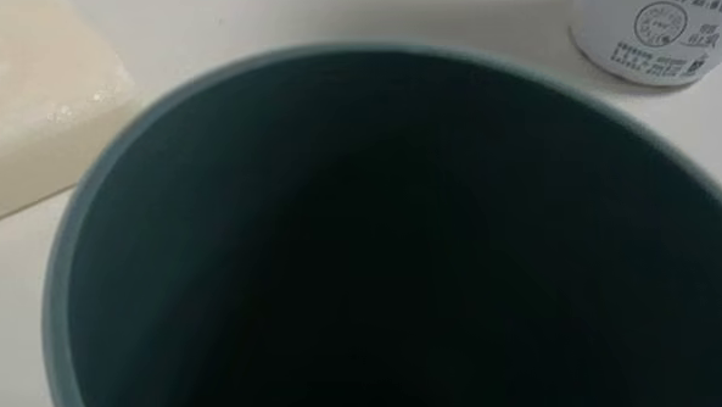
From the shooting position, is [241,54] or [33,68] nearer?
[33,68]

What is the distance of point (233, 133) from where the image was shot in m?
0.092

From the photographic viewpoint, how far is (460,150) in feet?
0.328

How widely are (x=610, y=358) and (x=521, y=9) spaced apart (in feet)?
0.704

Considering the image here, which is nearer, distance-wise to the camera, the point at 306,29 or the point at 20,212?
the point at 20,212

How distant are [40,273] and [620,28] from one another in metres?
0.188

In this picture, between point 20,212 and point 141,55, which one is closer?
point 20,212

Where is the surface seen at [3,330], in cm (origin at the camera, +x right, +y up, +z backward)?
(-8.7, -3.0, -17.7)

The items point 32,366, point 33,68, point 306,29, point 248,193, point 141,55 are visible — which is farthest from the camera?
point 306,29

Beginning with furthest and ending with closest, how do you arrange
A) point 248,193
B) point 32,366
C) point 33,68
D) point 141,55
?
point 141,55, point 33,68, point 32,366, point 248,193

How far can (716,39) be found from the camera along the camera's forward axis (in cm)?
26.3

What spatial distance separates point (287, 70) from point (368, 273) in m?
0.038

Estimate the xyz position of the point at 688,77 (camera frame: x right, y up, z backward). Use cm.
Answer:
(9.9, 3.8, -27.6)

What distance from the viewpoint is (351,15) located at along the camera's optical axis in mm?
280

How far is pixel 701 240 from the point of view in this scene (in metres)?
0.089

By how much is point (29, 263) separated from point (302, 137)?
12.4cm

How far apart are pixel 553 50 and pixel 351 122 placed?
0.200 m

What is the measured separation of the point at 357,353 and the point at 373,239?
27mm

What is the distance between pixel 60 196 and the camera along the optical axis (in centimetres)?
20.8

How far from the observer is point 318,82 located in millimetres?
92

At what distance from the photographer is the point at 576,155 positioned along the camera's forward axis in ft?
0.310

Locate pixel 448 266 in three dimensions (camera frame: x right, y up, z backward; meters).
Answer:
(0.011, -0.009, -0.112)

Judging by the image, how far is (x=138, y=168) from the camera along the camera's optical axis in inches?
3.15
